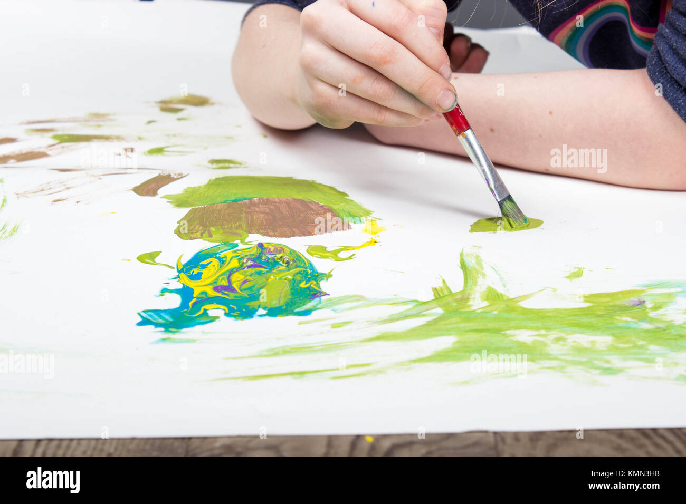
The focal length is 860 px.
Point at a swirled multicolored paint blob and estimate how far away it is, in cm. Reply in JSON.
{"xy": [240, 285], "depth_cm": 39.2}
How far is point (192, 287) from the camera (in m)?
0.389
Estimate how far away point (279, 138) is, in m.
0.564
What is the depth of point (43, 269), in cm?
39.6
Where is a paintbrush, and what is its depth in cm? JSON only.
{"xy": [486, 168], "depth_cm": 44.6}
